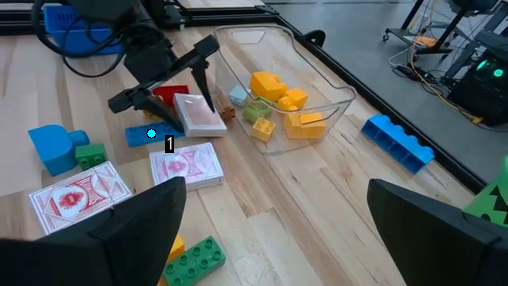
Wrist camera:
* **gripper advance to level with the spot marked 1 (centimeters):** 28.7
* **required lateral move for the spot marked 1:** left
